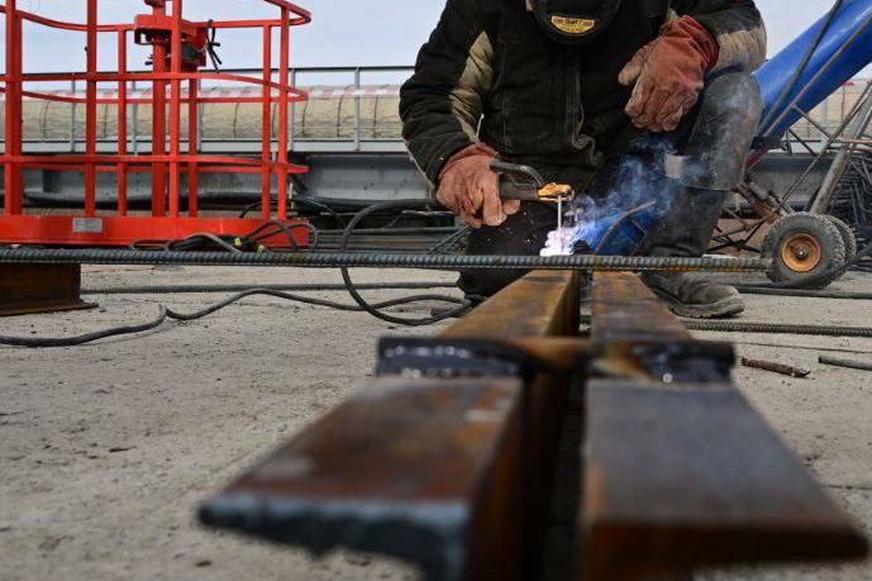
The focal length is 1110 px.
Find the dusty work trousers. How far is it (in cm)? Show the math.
Position in the image: (681, 196)
Opposite edges: (461, 285), (759, 115)
Size in the image = √((759 − 461)² + (285 − 115)²) = 343 px
Physical size ≈ 64.3 cm
Depth = focal length × physical size / size in the image = 1110 × 64.3 / 343 = 208.1 cm
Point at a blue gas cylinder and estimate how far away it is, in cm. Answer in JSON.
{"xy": [780, 90], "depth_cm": 273.7}
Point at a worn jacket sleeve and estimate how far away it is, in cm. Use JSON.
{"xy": [448, 85], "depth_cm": 204.5}
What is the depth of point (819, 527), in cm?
53.4
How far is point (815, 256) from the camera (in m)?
2.523
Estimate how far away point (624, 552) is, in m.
0.537
